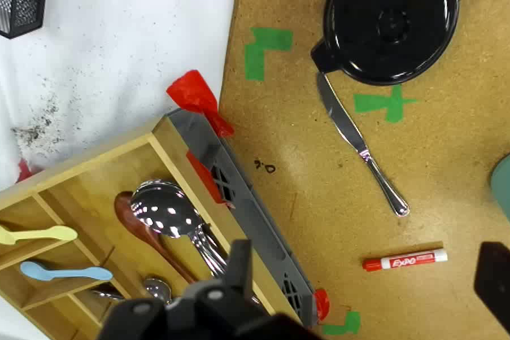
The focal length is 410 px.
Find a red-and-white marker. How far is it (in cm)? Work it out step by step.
Location: (434, 256)
Endpoints: (362, 266), (446, 254)
Size in pixels = √((446 − 362)² + (266 − 254)²) = 85 px
Real size ≈ 12.6 cm
Depth = focal length × real size / size in pixels = 410 × 12.6 / 85 = 60.8 cm
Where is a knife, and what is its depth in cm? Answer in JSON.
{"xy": [346, 127], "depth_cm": 53.1}
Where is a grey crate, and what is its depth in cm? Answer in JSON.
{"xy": [210, 148], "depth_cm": 52.2}
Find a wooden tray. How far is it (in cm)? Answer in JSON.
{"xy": [65, 196], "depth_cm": 46.8}
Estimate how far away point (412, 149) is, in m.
0.542
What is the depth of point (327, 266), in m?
0.674
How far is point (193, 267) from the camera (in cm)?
52.4
